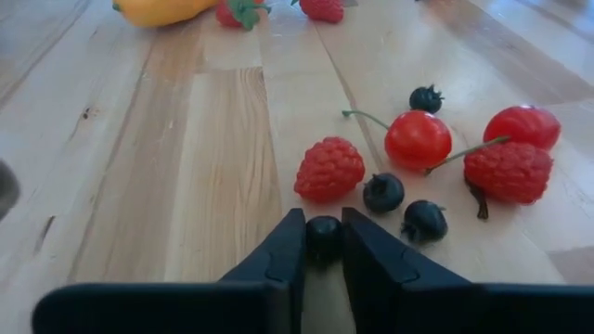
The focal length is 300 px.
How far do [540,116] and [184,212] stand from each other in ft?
0.480

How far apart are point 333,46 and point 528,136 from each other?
131 mm

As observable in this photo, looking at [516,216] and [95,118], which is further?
[95,118]

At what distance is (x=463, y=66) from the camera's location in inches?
7.16

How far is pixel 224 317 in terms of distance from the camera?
0.035 meters

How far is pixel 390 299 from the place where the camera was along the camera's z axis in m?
0.061

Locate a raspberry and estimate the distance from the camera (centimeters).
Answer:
(329, 169), 10.9 centimeters

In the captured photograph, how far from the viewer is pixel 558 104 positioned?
15.4cm

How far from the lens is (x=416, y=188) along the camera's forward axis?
0.123 metres

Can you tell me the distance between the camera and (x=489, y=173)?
0.358 feet

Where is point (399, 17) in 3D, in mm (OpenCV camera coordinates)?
(78, -118, 231)

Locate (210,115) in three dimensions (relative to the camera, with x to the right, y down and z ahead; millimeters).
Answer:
(-47, -29, 160)

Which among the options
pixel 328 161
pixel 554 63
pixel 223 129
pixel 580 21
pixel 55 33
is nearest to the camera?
pixel 328 161

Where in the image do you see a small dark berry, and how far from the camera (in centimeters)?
(324, 233), 10.0 centimeters

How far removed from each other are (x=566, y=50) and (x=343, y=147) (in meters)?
0.183

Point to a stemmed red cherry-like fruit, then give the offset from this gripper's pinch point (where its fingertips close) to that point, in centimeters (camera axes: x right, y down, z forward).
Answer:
(418, 138), offset (3.6, -3.1, 0.6)

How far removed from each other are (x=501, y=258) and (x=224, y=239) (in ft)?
0.320

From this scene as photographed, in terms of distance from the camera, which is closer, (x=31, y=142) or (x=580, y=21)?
(x=31, y=142)

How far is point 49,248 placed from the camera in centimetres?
11.2

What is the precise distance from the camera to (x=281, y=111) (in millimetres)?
159
